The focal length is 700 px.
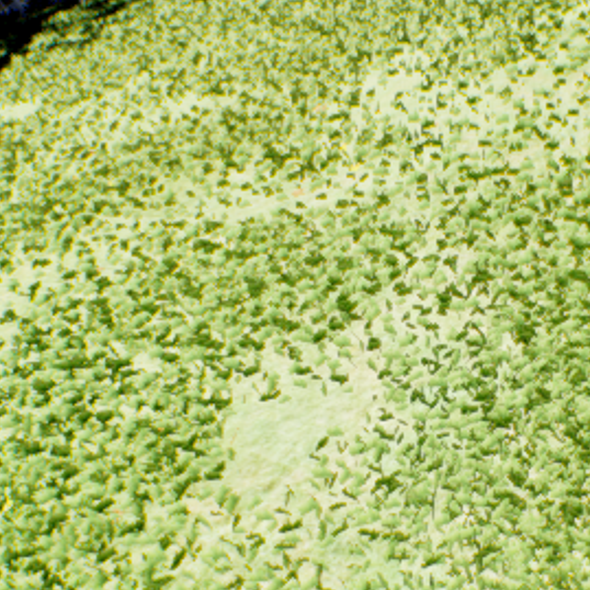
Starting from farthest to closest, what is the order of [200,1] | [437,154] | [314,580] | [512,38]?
1. [200,1]
2. [512,38]
3. [437,154]
4. [314,580]

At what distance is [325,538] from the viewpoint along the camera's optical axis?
3.44 m

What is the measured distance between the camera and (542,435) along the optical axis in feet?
11.8

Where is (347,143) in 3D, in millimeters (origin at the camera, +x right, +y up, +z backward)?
(589, 1474, -7291)

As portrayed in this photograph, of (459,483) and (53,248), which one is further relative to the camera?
(53,248)

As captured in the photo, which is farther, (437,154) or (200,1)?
(200,1)

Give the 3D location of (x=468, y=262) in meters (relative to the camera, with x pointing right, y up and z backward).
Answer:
(1.26, 0.23, -4.96)

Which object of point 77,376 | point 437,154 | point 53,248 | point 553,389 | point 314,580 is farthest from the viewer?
point 53,248

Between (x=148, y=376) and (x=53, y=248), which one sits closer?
(x=148, y=376)

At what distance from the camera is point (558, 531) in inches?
120

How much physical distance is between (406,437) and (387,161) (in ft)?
11.2

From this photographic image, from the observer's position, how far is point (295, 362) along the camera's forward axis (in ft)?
15.2

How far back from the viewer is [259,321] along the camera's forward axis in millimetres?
5244

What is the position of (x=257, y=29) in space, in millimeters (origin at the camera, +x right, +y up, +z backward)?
(-460, 4278, -12552)

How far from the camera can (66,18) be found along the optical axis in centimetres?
2022

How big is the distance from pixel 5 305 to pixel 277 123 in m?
3.49

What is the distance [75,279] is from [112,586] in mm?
3513

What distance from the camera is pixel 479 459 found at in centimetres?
358

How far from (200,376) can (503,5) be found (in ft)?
23.6

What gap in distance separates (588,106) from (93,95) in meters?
8.26

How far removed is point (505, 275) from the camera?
477 cm

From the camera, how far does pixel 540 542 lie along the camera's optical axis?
10.1ft

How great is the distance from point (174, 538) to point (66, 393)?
1.82 m
